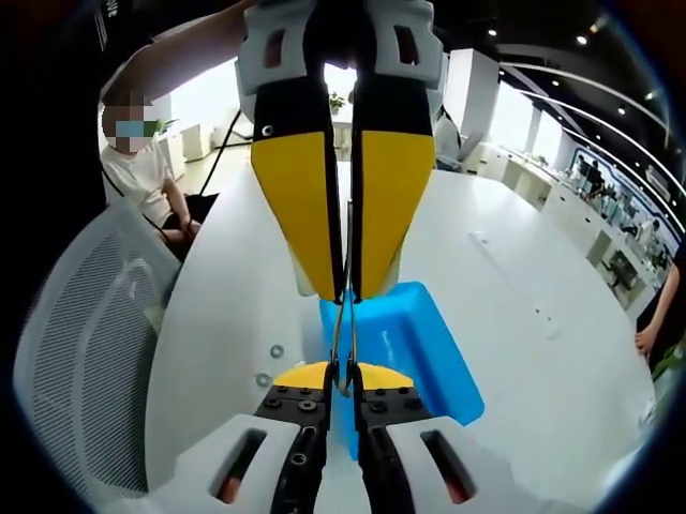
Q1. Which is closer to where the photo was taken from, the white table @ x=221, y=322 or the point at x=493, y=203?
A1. the white table @ x=221, y=322

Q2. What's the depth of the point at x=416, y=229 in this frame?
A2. 0.442 m

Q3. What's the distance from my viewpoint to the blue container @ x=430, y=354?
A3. 0.226 m

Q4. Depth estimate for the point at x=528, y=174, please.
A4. 2.101 m

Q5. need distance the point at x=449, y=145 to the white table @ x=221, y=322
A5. 2.225 m

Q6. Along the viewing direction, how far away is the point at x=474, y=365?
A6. 0.226 m

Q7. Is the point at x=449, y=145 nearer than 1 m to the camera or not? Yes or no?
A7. no

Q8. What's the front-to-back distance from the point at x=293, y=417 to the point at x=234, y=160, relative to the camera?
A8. 2.989 m

